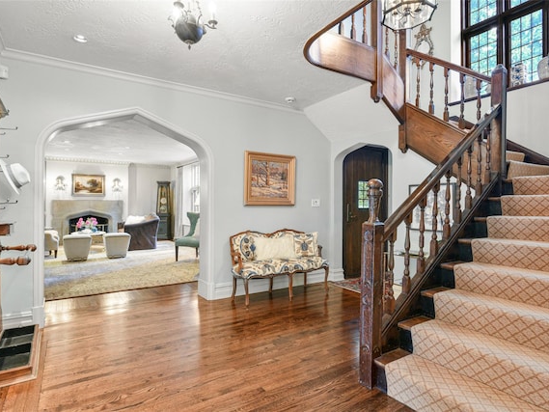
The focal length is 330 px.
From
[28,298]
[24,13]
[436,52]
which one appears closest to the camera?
[24,13]

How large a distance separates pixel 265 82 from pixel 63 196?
910cm

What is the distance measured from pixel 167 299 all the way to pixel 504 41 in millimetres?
5680

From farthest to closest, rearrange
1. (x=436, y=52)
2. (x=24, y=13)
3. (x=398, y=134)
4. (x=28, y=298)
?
(x=436, y=52) → (x=398, y=134) → (x=28, y=298) → (x=24, y=13)

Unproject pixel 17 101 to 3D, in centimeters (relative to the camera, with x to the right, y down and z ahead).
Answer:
(-256, -104, 326)

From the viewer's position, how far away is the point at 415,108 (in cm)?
388

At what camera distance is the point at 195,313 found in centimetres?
375

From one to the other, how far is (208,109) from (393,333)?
343cm

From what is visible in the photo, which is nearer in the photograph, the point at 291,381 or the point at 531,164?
the point at 291,381

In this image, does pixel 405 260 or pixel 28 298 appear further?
pixel 28 298

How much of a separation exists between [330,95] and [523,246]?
2934mm

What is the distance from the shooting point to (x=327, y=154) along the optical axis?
17.7ft

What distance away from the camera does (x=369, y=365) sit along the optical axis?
218 centimetres

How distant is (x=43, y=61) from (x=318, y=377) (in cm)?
393

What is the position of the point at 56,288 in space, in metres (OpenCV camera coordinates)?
(-3.11, 1.18, 4.66)

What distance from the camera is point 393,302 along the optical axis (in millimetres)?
2328

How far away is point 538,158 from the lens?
3.66 metres

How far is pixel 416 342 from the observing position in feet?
7.10

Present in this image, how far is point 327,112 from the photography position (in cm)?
480

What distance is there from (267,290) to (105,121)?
303 centimetres

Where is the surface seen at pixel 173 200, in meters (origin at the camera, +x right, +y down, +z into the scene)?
(-3.55, -0.20, 11.45)

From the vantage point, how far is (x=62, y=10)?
98.8 inches

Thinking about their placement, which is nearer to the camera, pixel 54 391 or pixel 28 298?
pixel 54 391
